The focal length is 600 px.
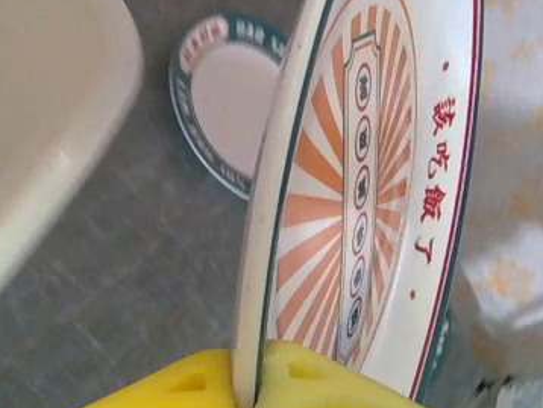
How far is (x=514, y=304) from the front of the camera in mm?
663

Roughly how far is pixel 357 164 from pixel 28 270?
0.886 feet

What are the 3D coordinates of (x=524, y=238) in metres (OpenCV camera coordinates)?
(0.262, 0.035, 0.634)

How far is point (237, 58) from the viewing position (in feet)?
1.716

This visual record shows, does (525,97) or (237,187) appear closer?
(237,187)

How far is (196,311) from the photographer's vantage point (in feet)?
1.412

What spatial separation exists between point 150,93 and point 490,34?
35.0cm

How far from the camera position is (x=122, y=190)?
0.417 meters

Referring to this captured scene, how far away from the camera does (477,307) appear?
67.8 centimetres

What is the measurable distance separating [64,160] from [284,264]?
10.6cm

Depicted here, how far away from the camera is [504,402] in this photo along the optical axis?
0.625 m

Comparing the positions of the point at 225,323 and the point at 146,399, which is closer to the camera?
the point at 146,399

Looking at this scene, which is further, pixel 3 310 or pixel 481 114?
pixel 481 114

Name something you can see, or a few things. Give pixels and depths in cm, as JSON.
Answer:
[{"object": "plate", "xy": [376, 126], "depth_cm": 16.4}]

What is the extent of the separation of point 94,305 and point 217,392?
325 millimetres

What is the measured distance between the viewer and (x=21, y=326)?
0.348m

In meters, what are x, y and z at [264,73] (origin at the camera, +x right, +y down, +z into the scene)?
(-0.007, -0.120, 0.542)

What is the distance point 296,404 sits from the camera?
0.240ft
